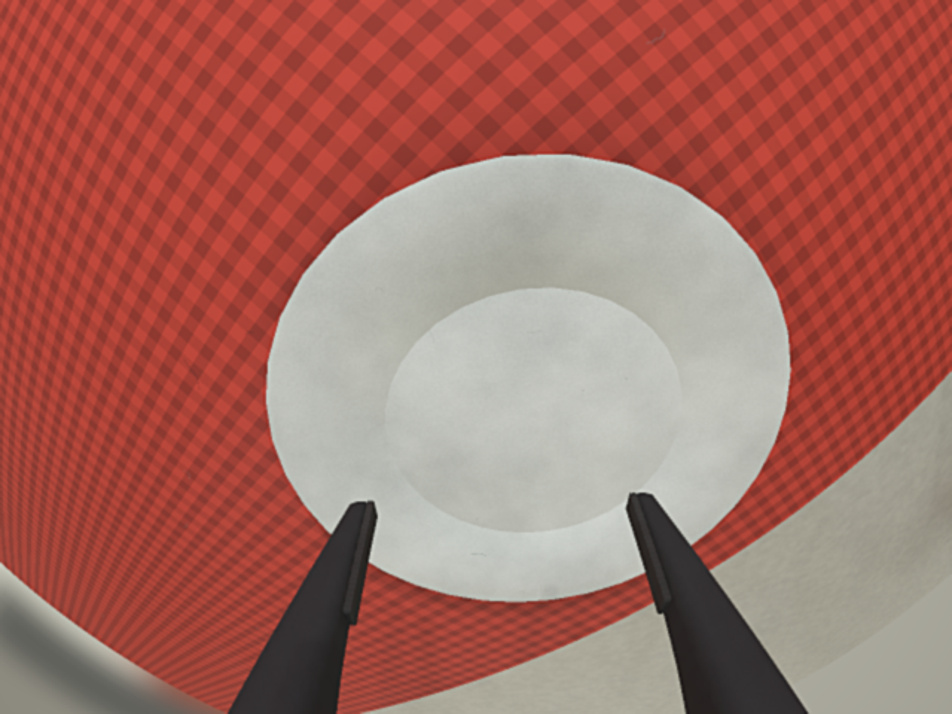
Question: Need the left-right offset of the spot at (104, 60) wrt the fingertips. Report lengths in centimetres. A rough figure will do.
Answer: Left by 16 cm

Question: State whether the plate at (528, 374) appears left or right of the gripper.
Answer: Right

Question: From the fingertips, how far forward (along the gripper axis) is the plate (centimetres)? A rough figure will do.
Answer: 6 cm

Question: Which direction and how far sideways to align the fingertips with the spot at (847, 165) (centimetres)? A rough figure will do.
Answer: Right by 14 cm

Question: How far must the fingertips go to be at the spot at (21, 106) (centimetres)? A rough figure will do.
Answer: 27 cm

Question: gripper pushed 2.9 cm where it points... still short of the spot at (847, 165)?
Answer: Yes

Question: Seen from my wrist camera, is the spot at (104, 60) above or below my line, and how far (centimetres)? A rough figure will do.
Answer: Up by 15 cm

